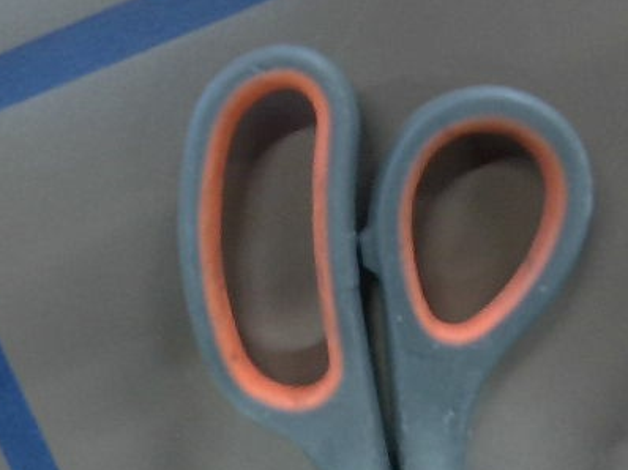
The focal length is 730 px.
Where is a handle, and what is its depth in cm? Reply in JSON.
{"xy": [330, 415], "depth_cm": 14.5}
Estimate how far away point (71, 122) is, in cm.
14.8
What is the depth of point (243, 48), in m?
0.144
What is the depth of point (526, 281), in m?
0.141
